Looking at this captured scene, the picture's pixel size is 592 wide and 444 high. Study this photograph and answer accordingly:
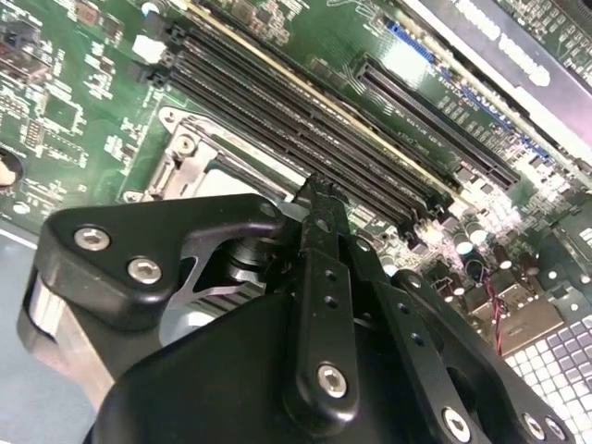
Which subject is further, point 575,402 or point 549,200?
point 549,200

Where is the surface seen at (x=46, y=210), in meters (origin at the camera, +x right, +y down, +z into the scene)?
(-0.143, -0.006, 0.210)

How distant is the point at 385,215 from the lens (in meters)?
0.188

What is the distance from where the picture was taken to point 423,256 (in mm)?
205

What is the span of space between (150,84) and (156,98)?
0.060ft

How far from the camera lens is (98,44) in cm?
15.4

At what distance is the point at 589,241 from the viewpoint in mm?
168

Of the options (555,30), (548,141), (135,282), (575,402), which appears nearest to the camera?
(135,282)

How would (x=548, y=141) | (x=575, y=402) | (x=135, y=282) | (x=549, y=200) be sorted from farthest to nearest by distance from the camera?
1. (x=549, y=200)
2. (x=575, y=402)
3. (x=548, y=141)
4. (x=135, y=282)

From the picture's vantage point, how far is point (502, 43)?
8.0cm

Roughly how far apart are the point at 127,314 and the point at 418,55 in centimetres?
14.1

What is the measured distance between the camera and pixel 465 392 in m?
0.089

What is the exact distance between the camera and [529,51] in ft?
0.265

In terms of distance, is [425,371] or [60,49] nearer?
[425,371]

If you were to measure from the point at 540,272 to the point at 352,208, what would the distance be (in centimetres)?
10.9

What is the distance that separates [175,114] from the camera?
0.551ft

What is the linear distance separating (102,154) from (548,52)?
18.6 cm

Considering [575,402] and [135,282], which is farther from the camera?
[575,402]

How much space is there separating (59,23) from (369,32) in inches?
5.00

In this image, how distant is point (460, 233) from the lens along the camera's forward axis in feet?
0.639

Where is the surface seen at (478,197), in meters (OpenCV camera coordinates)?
(0.092, -0.011, 0.182)

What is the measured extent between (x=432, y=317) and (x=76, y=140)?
0.180 metres

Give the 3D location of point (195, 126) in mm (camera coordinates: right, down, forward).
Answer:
(-46, -44, 170)
